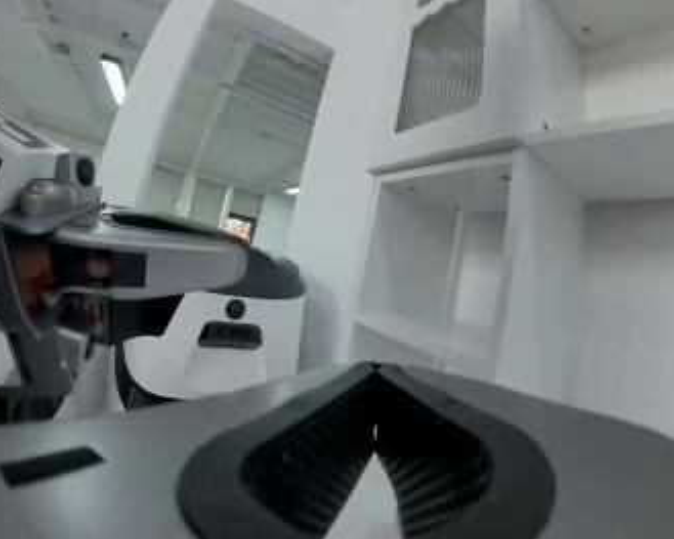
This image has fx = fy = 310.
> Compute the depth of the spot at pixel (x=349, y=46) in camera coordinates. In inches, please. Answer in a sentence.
From the viewpoint of this photo, the spot at pixel (x=349, y=46) is 56.0 inches away.
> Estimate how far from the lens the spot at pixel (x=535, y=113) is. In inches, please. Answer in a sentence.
The distance from the camera to the spot at pixel (x=535, y=113) is 11.7 inches.
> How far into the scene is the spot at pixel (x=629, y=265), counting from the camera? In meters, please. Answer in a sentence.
The distance between the lens and the spot at pixel (x=629, y=265) is 0.357 meters.
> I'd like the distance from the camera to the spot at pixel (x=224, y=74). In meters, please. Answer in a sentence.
The camera is separated from the spot at pixel (x=224, y=74) by 2.247 meters.
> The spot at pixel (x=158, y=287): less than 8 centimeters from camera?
No
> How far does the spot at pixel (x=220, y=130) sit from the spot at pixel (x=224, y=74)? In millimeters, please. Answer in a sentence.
Taking depth into account, the spot at pixel (x=224, y=74) and the spot at pixel (x=220, y=130) are 1647 millimeters apart.
